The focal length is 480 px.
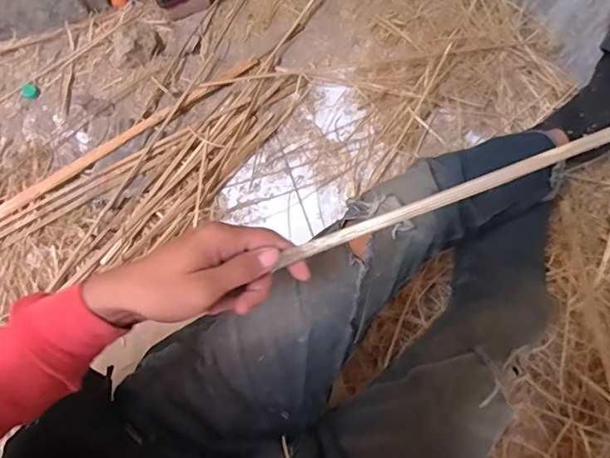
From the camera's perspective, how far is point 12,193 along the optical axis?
90.6 cm

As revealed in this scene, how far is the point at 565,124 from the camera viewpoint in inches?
33.22

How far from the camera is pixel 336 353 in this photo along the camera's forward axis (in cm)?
56.3

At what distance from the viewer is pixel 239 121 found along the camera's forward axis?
0.985 meters

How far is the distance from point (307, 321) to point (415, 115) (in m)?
0.617

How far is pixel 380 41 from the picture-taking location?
3.550ft

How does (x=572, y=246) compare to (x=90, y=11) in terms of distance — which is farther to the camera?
(x=90, y=11)

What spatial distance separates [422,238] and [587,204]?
0.538 m

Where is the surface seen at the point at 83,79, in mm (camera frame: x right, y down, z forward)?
(-478, -322, 1013)

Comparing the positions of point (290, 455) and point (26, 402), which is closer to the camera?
point (26, 402)

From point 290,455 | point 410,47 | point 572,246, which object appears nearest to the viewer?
point 290,455

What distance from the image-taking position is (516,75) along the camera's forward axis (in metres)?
1.035

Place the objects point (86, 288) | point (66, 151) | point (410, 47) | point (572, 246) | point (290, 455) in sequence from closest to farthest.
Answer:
point (86, 288) < point (290, 455) < point (572, 246) < point (66, 151) < point (410, 47)

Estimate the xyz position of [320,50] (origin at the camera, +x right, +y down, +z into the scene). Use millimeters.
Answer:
(34, -398, 1068)

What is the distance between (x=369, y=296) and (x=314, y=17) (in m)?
0.769

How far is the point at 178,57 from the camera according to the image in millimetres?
1029

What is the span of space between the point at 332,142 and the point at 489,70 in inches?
14.82

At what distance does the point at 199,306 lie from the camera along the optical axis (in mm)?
352

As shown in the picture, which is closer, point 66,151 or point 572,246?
point 572,246

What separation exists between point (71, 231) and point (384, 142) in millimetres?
646

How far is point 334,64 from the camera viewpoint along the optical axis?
3.465 ft

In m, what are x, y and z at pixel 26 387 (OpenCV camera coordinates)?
(-0.220, 0.125, 0.369)

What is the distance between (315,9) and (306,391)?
88.3 centimetres
